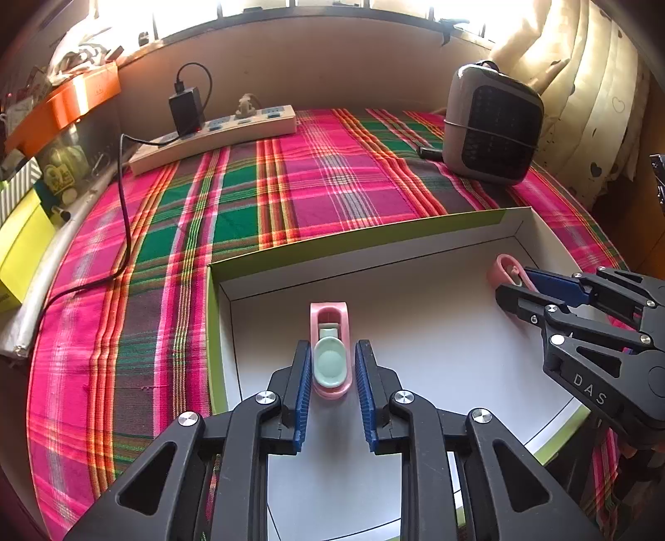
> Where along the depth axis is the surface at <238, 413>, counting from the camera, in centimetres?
Around 6.8 cm
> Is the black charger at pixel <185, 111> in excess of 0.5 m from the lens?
No
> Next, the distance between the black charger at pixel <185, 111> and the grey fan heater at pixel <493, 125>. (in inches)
Around 14.5 in
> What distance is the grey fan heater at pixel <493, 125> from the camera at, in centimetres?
Around 18.2 cm
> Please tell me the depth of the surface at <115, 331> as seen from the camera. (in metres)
Around 0.132 m
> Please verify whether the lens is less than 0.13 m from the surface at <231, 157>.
No
